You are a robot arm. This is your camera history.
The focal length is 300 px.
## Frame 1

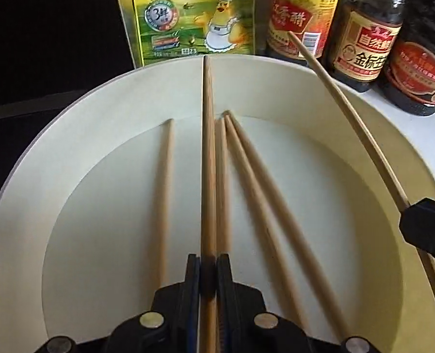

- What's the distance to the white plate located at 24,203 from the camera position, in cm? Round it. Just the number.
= 16
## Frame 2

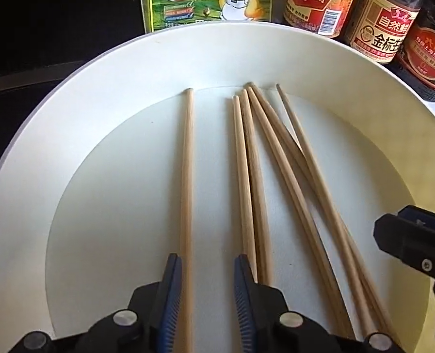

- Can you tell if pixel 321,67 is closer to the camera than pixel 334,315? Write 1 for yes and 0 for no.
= 0
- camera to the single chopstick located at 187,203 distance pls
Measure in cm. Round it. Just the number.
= 18
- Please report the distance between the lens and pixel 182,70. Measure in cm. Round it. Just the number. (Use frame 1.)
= 21
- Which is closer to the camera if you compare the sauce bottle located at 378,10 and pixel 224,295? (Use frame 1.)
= pixel 224,295
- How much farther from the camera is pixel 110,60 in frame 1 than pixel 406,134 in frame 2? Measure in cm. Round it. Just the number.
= 8
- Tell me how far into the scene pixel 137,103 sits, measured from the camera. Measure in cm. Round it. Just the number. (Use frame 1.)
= 22
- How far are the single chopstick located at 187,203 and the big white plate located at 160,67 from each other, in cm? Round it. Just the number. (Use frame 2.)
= 10
